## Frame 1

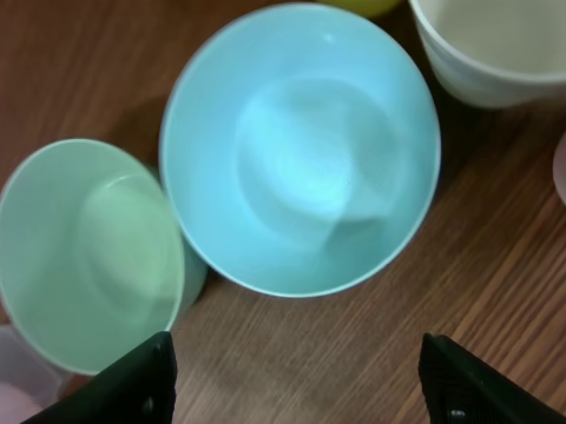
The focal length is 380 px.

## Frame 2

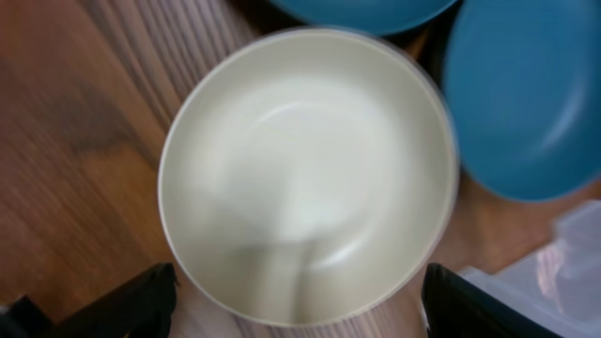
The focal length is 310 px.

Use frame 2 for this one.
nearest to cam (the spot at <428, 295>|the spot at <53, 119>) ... The spot at <428, 295>.
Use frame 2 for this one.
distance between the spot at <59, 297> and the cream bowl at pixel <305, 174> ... 8.1 inches.
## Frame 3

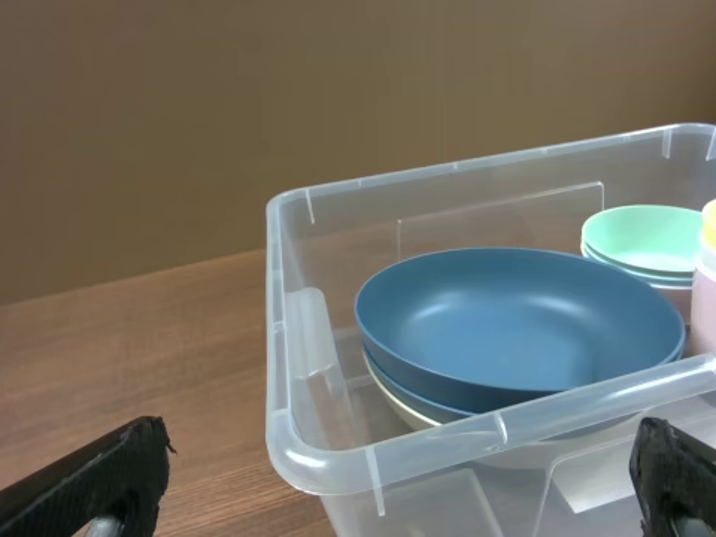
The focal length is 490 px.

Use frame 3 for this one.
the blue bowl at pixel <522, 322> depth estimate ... 14.3 inches.
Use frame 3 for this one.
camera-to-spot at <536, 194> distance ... 16.0 inches.
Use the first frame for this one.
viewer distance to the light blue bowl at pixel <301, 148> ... 8.0 inches.
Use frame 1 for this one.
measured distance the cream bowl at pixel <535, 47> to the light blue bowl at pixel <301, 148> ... 4.7 inches.
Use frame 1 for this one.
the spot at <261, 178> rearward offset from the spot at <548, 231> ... 1.7 inches.
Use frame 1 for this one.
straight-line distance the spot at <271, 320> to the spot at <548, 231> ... 5.8 inches.
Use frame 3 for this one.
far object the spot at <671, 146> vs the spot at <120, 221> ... The spot at <120, 221>.
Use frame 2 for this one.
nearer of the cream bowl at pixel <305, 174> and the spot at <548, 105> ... The cream bowl at pixel <305, 174>.
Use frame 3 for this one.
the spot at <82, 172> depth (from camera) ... 21.3 inches.
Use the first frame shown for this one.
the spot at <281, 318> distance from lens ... 8.4 inches.
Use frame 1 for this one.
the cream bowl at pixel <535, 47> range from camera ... 6.4 inches.
